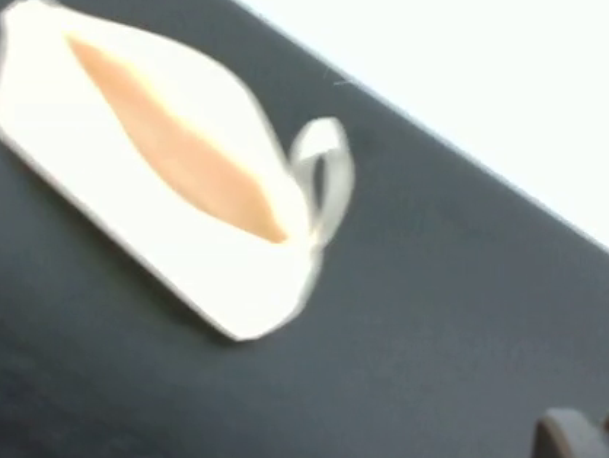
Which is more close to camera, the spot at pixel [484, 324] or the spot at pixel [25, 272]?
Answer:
Pretty sure it's the spot at pixel [25, 272].
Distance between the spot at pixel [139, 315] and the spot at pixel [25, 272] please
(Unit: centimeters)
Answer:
6.7 cm or so.
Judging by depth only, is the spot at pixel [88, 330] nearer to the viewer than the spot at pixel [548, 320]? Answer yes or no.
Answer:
yes
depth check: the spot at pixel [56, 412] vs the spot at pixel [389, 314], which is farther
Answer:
the spot at pixel [389, 314]
